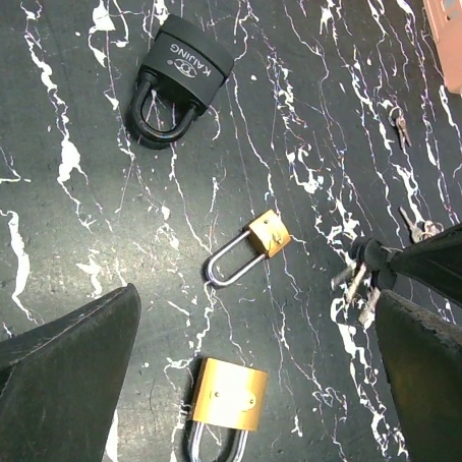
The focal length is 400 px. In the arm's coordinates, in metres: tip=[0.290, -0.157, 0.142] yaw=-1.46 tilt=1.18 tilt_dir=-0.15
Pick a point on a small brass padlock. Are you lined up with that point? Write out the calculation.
Small brass padlock: at (229, 394)
Where the gripper would land, going straight down: (151, 315)
Error right in the picture ~ 0.049 m
Error up in the picture ~ -0.050 m
Picture right, in the arm's axes = (cos(yaw), sin(yaw)) = (cos(-1.46), sin(-1.46)) = (0.111, -0.994)
Picture up, in the arm's axes = (-sin(yaw), cos(yaw)) = (0.994, 0.111)
Move = error right * picture right + error up * picture up = 0.049 * (0.111, -0.994) + (-0.050) * (0.994, 0.111) = (-0.044, -0.054) m
Target = tip + move = (0.290, -0.157) + (-0.044, -0.054) = (0.246, -0.211) m
Distance to move = sqrt((-0.044)**2 + (-0.054)**2) = 0.070 m
Lined up (within 0.02 m)? 0.070 >= 0.02, so no
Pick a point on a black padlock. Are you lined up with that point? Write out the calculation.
Black padlock: at (186, 66)
Where the gripper would land, going straight down: (151, 315)
Error right in the picture ~ 0.005 m
Error up in the picture ~ 0.169 m
Picture right, in the arm's axes = (cos(yaw), sin(yaw)) = (cos(-1.46), sin(-1.46)) = (0.111, -0.994)
Picture up, in the arm's axes = (-sin(yaw), cos(yaw)) = (0.994, 0.111)
Move = error right * picture right + error up * picture up = 0.005 * (0.111, -0.994) + 0.169 * (0.994, 0.111) = (0.169, 0.014) m
Target = tip + move = (0.290, -0.157) + (0.169, 0.014) = (0.459, -0.143) m
Distance to move = sqrt(0.169**2 + 0.014**2) = 0.170 m
Lined up (within 0.02 m)? 0.170 >= 0.02, so no
